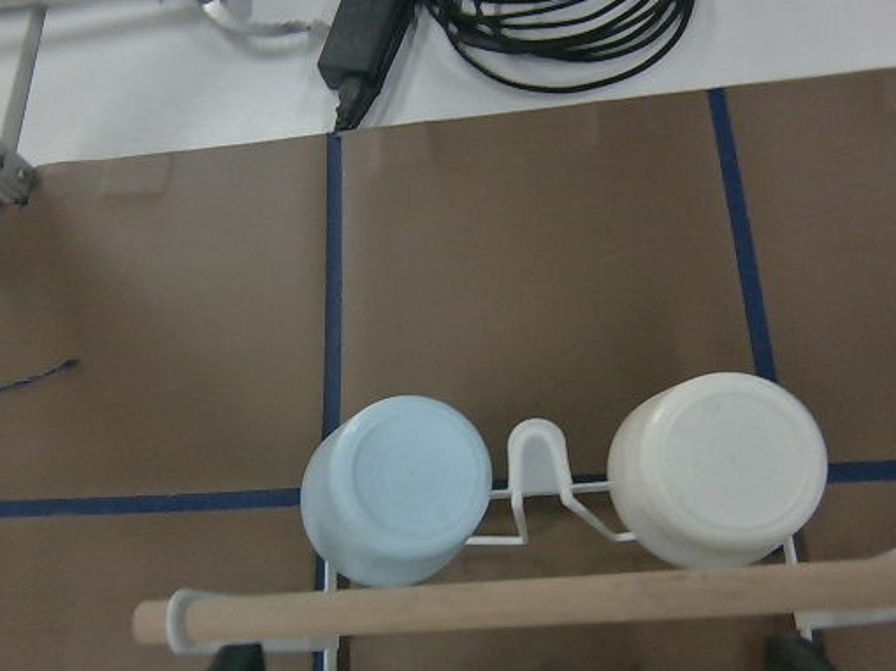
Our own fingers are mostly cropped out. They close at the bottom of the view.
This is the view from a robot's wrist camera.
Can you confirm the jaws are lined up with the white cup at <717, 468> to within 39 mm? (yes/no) no
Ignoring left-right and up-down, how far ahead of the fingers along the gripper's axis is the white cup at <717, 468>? 149 mm along the approach axis.
